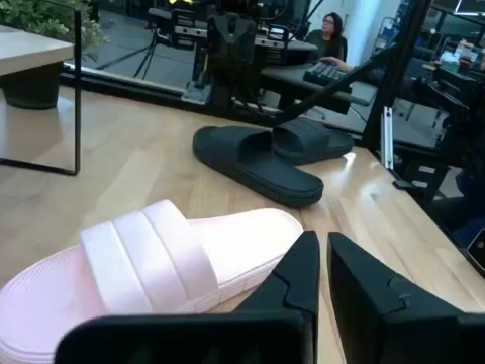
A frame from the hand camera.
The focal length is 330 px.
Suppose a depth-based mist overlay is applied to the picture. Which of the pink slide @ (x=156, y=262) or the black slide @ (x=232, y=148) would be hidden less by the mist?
the pink slide

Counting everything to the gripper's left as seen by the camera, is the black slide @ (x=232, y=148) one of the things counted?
yes

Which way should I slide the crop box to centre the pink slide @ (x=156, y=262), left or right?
left

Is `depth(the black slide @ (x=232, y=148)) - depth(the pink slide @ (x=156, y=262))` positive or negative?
positive

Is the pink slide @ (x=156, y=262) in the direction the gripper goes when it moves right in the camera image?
no

